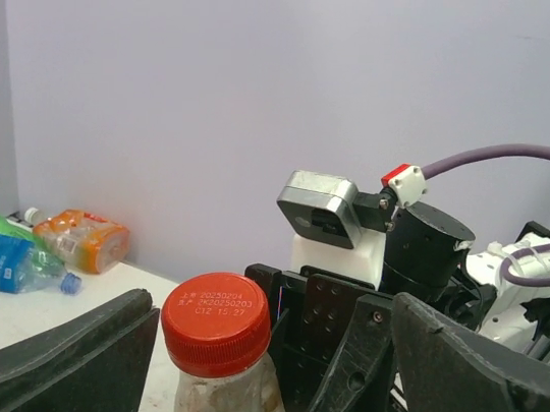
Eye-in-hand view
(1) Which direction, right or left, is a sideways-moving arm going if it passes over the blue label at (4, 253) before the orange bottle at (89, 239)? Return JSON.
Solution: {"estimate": "right"}
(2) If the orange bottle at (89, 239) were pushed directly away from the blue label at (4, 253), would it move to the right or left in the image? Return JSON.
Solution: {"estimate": "right"}
